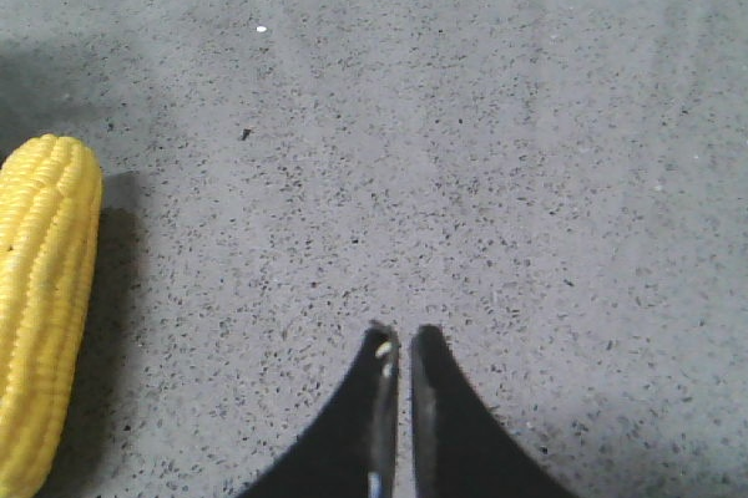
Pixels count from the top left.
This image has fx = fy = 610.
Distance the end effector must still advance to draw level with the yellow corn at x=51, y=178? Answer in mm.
145mm
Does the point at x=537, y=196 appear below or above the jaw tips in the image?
above
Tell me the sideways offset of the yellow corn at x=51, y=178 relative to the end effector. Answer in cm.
14.4cm to the left
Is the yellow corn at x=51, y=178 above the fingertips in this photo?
yes
